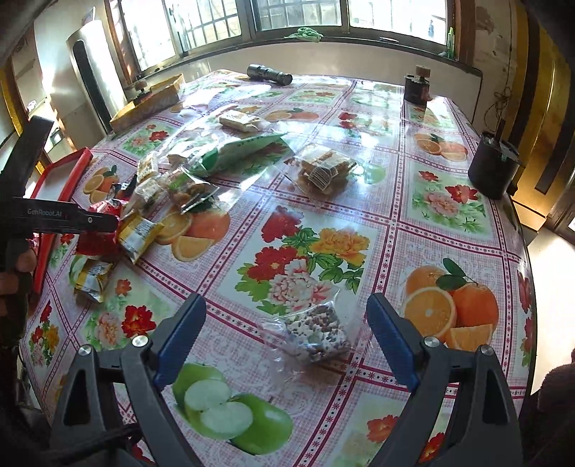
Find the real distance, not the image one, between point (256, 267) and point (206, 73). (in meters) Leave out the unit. 1.571
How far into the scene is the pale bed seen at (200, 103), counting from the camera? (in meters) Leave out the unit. no pale bed in this image
